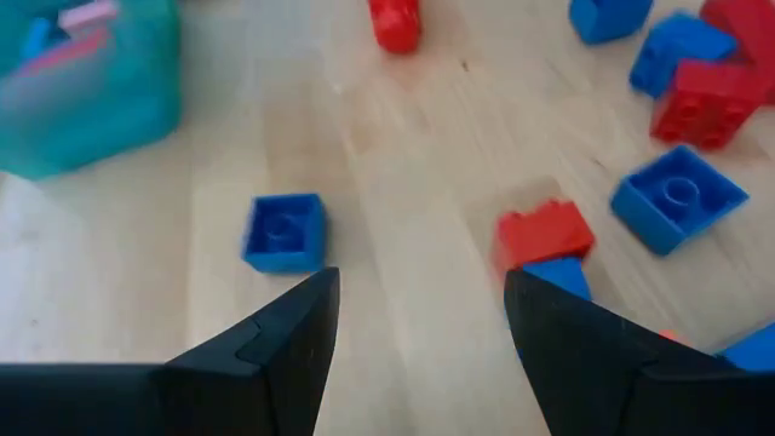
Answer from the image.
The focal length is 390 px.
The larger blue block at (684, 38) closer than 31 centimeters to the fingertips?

Yes

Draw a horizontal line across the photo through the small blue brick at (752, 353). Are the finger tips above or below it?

Above

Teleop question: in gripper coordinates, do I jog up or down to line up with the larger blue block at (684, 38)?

Up

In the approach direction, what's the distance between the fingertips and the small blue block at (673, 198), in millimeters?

56 millimeters

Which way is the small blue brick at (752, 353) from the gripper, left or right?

Right

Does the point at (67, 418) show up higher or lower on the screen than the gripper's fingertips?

Lower

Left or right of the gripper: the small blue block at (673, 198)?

Right

